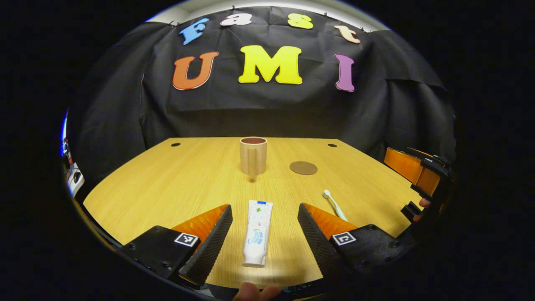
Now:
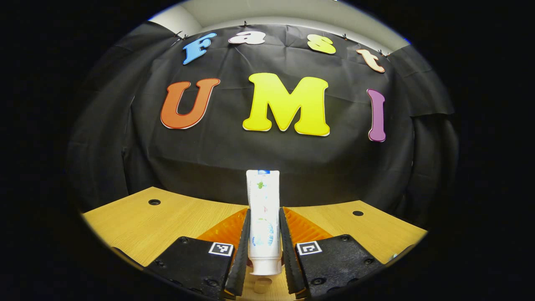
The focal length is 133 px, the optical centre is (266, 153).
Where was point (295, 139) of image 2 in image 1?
[276, 87]
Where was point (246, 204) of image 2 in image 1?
[245, 136]
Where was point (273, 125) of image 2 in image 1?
[260, 78]
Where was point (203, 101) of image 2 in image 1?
[207, 68]
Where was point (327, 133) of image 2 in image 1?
[300, 82]
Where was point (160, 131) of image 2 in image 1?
[174, 93]
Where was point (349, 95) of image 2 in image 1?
[320, 58]
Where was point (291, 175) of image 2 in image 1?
[275, 110]
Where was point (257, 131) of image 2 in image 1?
[249, 83]
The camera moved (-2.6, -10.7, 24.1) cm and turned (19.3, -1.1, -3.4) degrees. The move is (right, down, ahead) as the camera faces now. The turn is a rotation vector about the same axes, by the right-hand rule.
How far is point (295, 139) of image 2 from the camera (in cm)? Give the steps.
Same point in image 1: (276, 87)
Lens distortion: too large to triangulate
Depth ≈ 51.9 cm
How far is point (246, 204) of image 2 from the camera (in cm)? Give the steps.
Same point in image 1: (245, 136)
Lens distortion: too large to triangulate
Depth ≈ 53.1 cm
